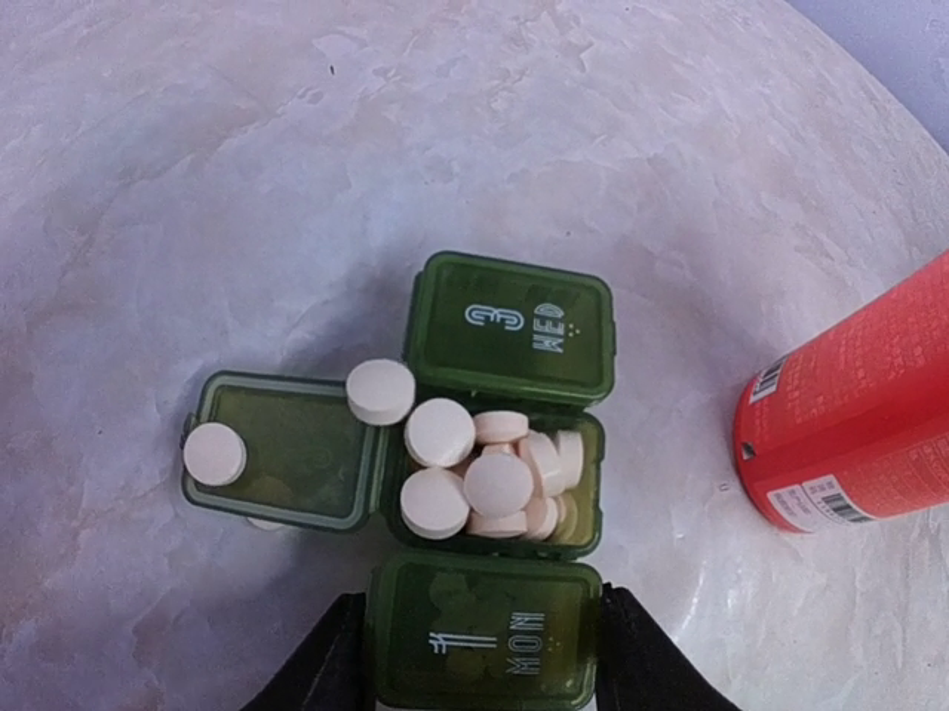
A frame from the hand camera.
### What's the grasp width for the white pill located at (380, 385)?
Looks like 1.2 cm.

